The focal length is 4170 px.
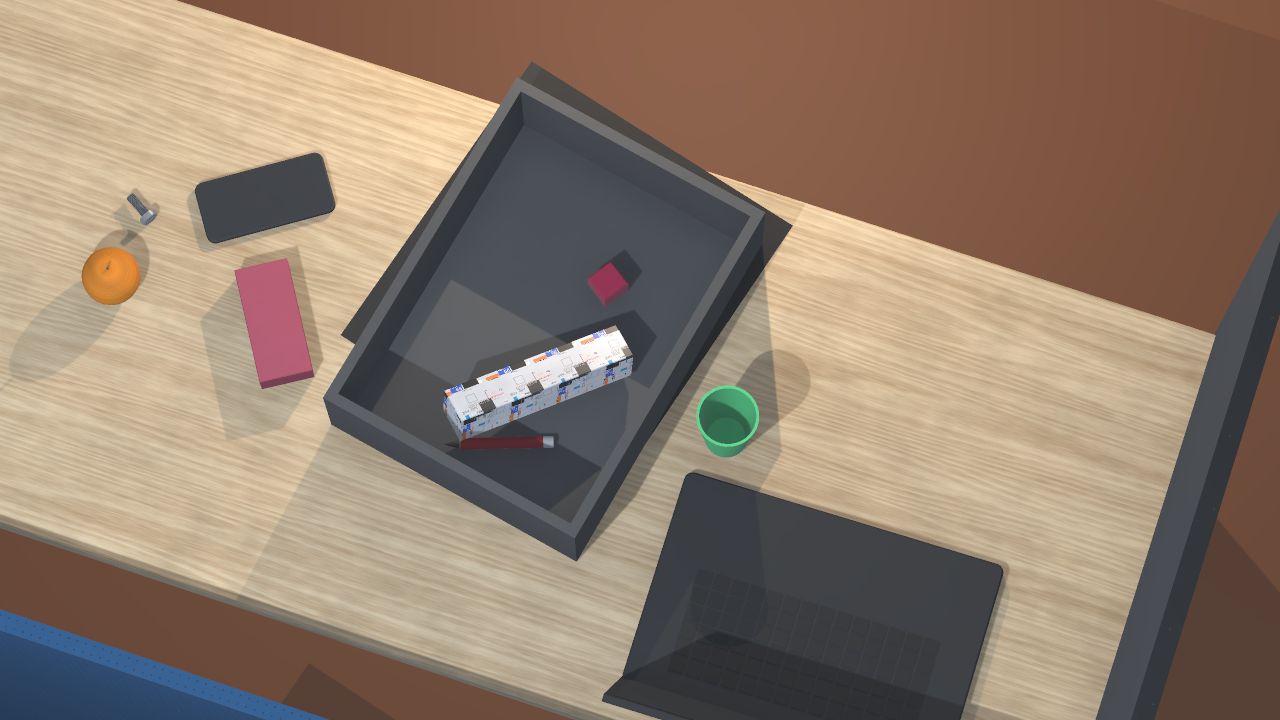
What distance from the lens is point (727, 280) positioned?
4353mm

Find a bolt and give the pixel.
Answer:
(142, 210)

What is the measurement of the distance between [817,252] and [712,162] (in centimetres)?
68.2

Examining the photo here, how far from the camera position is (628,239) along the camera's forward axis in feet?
14.668

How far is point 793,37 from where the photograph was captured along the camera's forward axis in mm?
5173

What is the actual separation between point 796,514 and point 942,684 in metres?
0.235

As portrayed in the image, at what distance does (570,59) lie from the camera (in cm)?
516.6

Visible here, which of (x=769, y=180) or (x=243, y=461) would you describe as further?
(x=769, y=180)

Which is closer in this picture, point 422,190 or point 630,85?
point 422,190

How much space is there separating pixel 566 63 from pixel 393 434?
0.987 metres

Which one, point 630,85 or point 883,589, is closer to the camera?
point 883,589

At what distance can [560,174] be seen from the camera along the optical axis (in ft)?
14.728

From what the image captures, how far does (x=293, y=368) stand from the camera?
4408 millimetres

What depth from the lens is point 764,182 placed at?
16.819 ft

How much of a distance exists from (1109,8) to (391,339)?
47.54 inches

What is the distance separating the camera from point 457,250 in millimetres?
4468

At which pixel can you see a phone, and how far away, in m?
(265,198), 4.477 m

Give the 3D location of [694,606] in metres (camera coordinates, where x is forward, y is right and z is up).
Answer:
(4.362, 0.057, -0.258)

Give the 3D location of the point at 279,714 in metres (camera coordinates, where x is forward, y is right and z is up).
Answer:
(4.128, -0.357, -0.351)
